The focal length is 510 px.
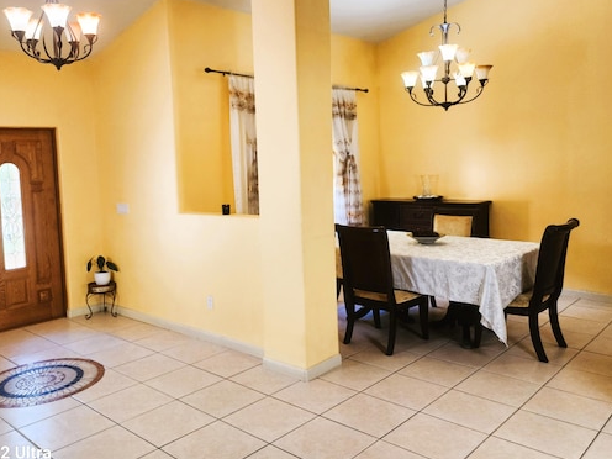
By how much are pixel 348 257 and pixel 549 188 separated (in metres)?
2.60

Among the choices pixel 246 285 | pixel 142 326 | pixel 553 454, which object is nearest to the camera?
pixel 553 454

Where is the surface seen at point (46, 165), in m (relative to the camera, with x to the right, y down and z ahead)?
(-2.60, -0.64, 4.95)

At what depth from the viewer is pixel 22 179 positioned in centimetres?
482

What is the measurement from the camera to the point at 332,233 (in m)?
3.54

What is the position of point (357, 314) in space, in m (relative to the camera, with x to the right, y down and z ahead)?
(0.42, 0.70, 4.32)

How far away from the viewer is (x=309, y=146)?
10.9ft

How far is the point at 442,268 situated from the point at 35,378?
9.99ft

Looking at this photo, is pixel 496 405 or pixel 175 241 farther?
pixel 175 241

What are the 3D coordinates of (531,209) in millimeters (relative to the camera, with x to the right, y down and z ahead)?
(2360, -220, 5470)

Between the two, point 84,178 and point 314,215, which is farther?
point 84,178

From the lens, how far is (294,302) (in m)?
3.43

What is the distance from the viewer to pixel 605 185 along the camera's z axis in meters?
4.99

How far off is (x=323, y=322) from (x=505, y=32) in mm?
3855

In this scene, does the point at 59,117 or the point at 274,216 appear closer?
the point at 274,216

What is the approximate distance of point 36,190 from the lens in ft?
16.1

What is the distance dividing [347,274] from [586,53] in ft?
10.6

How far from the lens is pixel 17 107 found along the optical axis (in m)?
4.65

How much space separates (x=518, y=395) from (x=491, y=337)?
109 centimetres

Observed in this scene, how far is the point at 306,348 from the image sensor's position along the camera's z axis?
342 cm

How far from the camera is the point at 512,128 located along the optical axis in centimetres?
549

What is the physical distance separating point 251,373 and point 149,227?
1.89 meters

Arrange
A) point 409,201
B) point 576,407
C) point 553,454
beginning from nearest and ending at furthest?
1. point 553,454
2. point 576,407
3. point 409,201
